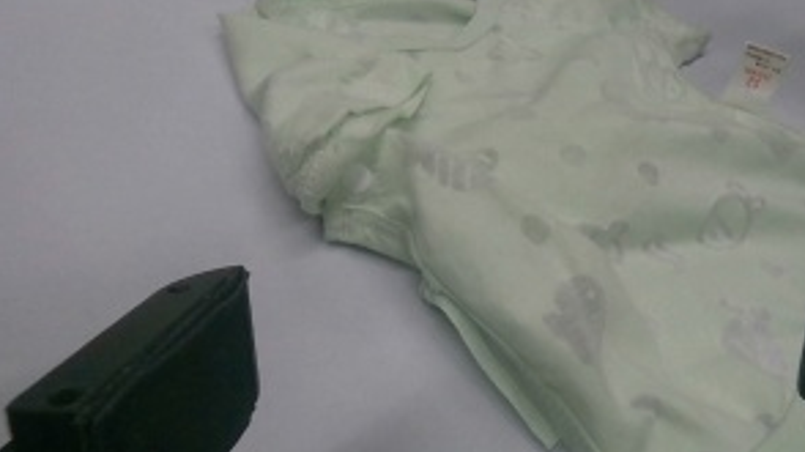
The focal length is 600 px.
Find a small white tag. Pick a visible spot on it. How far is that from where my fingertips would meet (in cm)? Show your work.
Where the fingertips would meet: at (517, 294), depth ~ 11.4 cm
Small white tag: at (754, 83), depth ~ 25.9 cm
Ahead = object depth - fingertip depth = 25.9 - 11.4 = 14.5 cm
Right of the fingertips ~ 11.6 cm
Down from the fingertips ~ -8.3 cm
Distance = sqrt(ahead**2 + right**2 + down**2) = sqrt(14.5**2 + 11.6**2 + (-8.3)**2) = 20.3 cm
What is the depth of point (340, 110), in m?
0.181
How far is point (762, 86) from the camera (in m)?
0.257
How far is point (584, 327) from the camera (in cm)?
15.4
